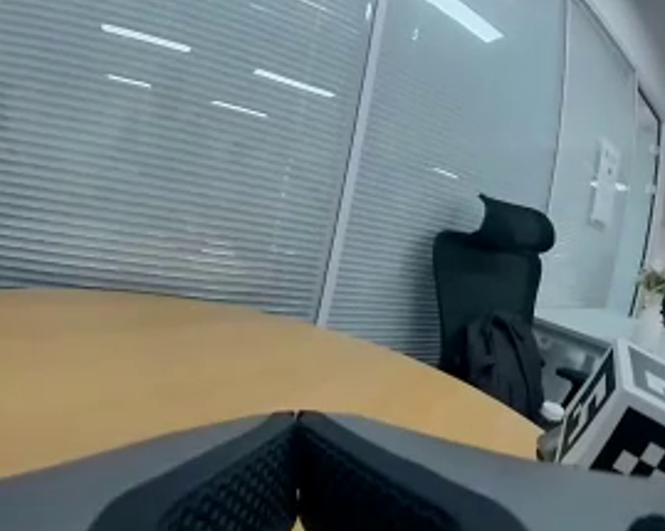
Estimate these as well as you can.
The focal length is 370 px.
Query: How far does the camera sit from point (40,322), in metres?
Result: 0.503 metres
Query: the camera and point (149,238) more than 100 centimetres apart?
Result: No
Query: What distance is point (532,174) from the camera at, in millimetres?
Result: 1407 millimetres
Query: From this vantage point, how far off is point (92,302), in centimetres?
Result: 64.7 centimetres
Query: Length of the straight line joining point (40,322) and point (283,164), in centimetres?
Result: 61.7 centimetres
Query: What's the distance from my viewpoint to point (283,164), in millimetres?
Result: 871 millimetres
